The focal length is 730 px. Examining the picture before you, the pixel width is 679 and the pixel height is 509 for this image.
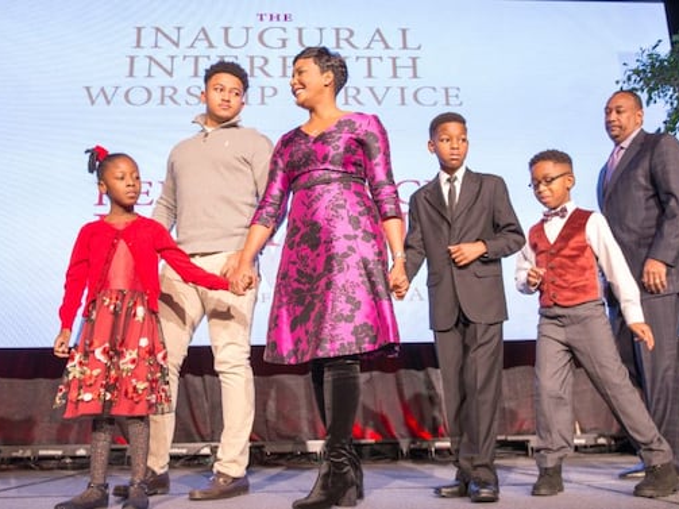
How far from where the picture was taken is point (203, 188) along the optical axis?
8.21 ft

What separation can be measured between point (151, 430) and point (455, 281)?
1.11 m

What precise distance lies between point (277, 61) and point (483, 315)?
224 cm

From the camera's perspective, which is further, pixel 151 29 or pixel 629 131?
pixel 151 29

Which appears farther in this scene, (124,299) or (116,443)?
(116,443)

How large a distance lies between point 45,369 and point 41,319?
394 millimetres

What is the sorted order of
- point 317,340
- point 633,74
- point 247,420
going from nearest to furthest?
point 317,340, point 247,420, point 633,74

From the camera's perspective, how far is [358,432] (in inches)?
151

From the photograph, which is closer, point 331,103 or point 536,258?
point 331,103

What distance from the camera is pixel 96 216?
3551 millimetres

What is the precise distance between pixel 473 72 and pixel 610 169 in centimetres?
151

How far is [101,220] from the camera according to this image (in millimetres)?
2185

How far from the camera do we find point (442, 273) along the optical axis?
228cm

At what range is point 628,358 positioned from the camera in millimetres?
2498

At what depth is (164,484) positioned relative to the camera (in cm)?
236

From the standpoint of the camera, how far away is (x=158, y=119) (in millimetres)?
3752

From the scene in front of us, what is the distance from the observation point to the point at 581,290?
225cm

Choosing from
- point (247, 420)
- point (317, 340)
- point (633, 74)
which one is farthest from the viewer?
point (633, 74)

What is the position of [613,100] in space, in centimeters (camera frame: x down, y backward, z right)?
(-56, -266, 101)

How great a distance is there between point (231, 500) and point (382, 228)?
921mm

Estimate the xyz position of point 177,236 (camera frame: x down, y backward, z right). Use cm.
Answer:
(-6, -254, -56)

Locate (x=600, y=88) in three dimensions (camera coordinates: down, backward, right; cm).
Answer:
(-92, -403, 145)

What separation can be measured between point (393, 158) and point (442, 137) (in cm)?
149
